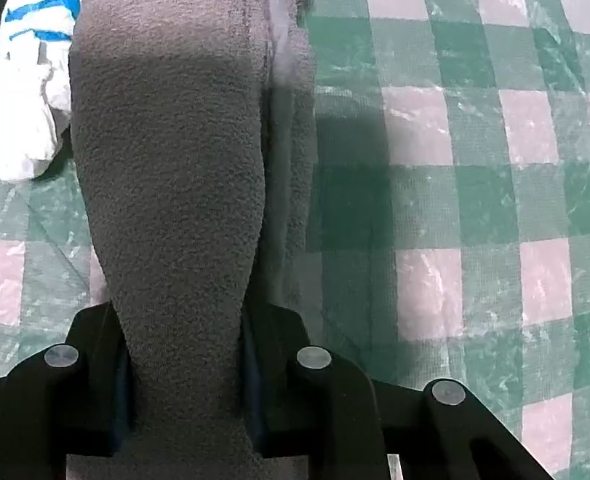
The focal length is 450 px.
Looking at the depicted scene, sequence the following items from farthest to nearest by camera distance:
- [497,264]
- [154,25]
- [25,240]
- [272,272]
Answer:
[497,264]
[25,240]
[272,272]
[154,25]

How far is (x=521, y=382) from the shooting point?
0.554 feet

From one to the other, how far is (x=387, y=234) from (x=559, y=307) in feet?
0.303

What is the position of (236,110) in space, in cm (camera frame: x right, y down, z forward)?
(-1.3, -3.1, 10.2)

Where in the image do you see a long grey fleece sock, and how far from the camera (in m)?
(177, 142), 0.095 m

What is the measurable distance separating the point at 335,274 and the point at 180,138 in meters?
0.093

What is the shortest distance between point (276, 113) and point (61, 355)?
0.080m

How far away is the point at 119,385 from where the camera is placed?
0.077m

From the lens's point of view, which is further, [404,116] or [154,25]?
[404,116]

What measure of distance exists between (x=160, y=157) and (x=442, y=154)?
0.128 m

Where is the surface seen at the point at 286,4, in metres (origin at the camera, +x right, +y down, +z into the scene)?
(0.000, -0.066, 0.115)

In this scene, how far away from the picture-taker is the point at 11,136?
0.433 ft

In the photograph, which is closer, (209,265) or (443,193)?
(209,265)

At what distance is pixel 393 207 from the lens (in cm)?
17.7

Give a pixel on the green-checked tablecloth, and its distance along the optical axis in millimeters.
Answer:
[534,142], 186 millimeters

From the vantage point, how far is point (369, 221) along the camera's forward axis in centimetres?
17.5

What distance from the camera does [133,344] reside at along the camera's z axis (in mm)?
89

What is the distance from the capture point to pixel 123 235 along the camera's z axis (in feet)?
0.304

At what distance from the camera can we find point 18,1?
12.2 cm
